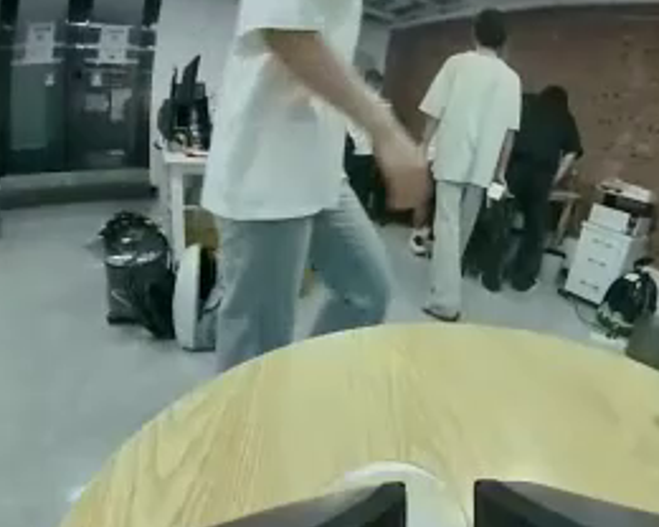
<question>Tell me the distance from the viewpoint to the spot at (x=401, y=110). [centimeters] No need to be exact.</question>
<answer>518cm</answer>
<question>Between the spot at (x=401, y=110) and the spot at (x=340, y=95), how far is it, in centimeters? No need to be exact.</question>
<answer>504cm</answer>
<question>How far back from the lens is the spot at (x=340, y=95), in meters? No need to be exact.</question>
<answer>0.61m</answer>
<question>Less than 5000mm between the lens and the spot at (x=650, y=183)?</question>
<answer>Yep</answer>
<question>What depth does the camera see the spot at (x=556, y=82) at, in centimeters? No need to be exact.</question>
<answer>306cm</answer>
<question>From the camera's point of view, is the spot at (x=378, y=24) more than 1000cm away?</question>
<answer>Nope</answer>
